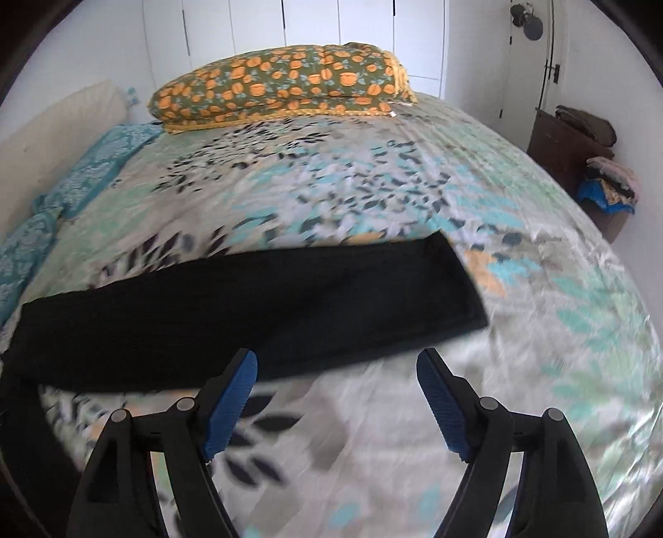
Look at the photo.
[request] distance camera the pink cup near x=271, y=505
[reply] I can't find the pink cup in this picture.
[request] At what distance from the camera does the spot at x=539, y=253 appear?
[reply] roughly 26.9cm
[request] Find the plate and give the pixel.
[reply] This image doesn't seem to have a plate in it.
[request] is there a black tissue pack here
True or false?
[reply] false
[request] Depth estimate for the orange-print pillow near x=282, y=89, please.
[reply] roughly 60.9cm
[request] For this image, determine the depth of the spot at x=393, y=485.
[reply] roughly 14.0cm
